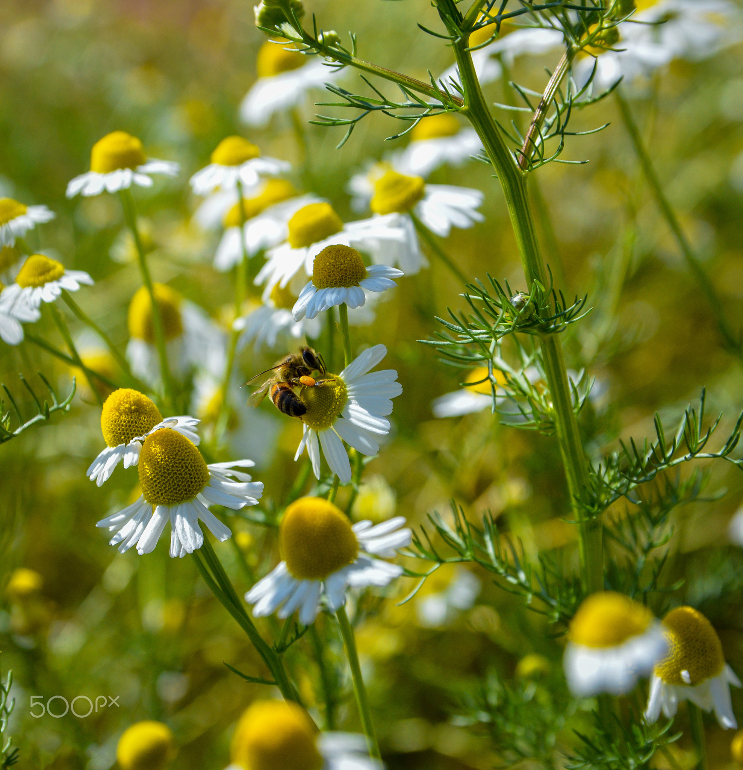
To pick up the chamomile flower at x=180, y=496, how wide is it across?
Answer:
0.9 inches
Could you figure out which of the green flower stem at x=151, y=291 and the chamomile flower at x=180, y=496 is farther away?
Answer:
The green flower stem
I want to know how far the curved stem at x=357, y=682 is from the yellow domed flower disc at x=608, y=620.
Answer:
1.8 inches
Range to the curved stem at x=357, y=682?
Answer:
6.0 inches
